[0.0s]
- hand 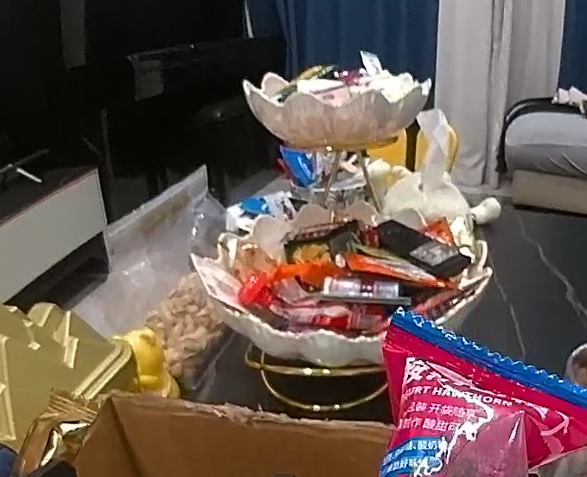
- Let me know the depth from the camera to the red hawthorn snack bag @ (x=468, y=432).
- Looks like 0.093 meters.
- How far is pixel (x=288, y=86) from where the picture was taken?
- It's about 0.579 meters away.
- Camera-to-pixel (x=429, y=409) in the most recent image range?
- Roughly 0.102 meters from the viewpoint.
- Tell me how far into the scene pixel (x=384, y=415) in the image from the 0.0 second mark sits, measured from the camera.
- Approximately 0.468 meters.
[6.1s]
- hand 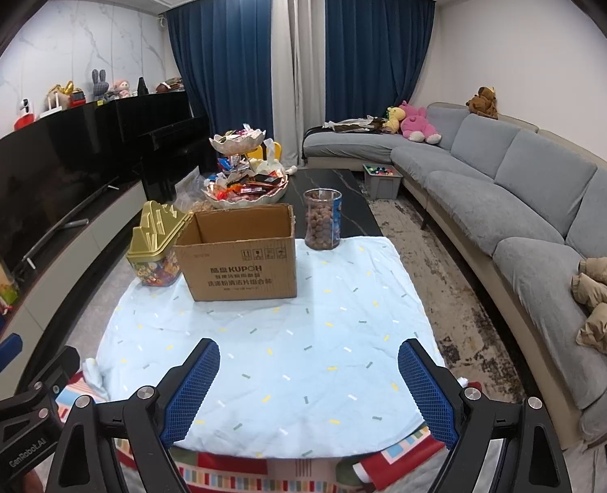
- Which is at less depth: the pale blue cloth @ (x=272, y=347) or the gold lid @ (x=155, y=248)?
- It's the pale blue cloth.
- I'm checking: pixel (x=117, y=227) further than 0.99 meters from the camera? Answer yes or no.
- Yes
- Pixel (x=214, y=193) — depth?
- Approximately 0.801 meters.
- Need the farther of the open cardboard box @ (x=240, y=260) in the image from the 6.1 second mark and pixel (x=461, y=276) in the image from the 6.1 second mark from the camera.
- Pixel (x=461, y=276) in the image from the 6.1 second mark is deeper.
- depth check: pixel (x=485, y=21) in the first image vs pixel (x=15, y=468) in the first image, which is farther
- Pixel (x=485, y=21) in the first image is more distant.
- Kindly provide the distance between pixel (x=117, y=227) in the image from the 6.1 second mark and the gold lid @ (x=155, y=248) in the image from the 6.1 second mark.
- Somewhere around 1.258 meters.
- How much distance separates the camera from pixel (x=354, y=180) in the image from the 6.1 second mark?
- Roughly 1.143 meters from the viewpoint.
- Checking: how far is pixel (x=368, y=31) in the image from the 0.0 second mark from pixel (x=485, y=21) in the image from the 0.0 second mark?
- Around 0.548 meters, point to point.
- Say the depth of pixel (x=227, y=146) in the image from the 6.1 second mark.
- I'd estimate 0.759 meters.
